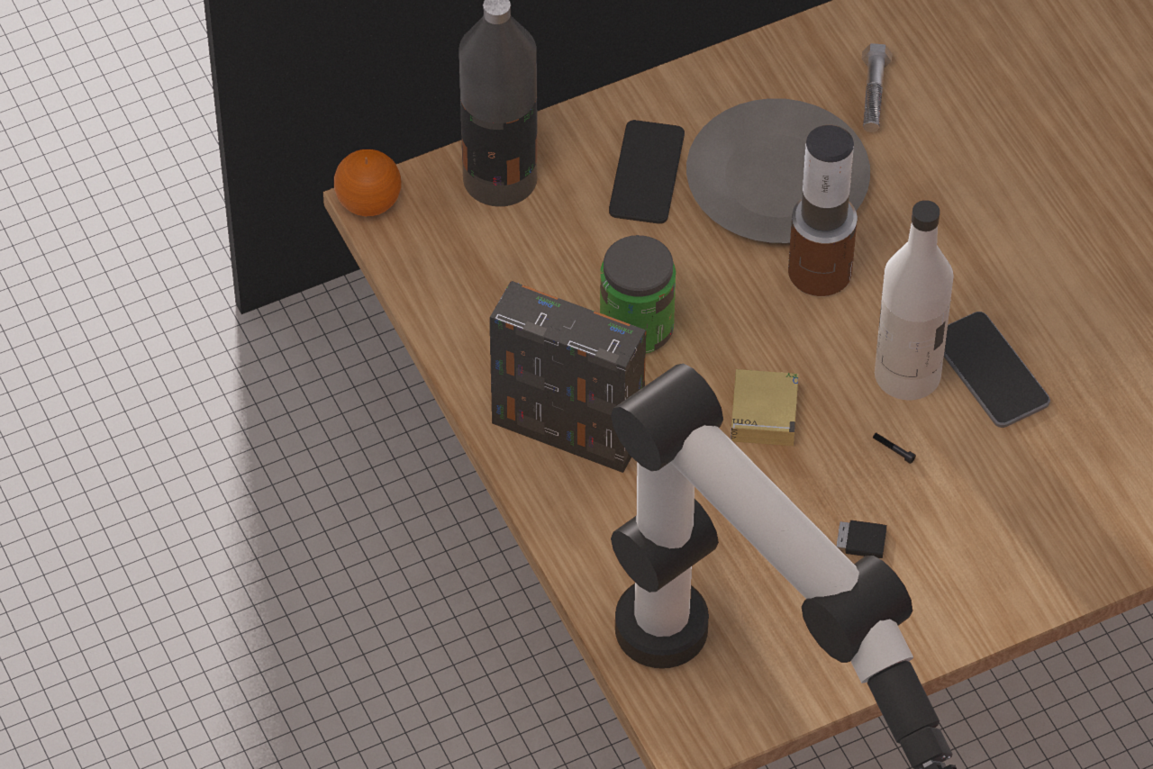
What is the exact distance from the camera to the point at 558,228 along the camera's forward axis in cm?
496.0

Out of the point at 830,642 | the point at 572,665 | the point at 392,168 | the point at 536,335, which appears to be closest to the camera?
the point at 830,642

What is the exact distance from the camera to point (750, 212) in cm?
496.8

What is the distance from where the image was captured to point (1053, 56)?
5.112 m

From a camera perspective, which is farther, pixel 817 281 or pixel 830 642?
pixel 817 281

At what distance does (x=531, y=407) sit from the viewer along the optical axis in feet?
15.537

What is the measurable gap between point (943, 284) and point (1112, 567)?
365 millimetres

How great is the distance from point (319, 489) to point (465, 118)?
0.789m

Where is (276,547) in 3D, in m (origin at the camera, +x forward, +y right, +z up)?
(5.449, -0.384, -0.208)

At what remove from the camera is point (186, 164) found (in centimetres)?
581.0

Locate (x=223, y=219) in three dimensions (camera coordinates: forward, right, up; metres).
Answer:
(5.755, -0.477, 0.224)

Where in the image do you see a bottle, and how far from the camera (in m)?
[914, 311], 4.681 m

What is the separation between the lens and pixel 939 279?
15.289 feet

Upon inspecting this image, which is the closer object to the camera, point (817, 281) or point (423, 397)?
point (817, 281)

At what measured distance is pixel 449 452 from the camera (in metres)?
5.535

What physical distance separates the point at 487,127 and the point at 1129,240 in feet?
2.495

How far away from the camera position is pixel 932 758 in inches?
168.33

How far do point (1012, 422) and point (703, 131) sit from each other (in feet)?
1.752
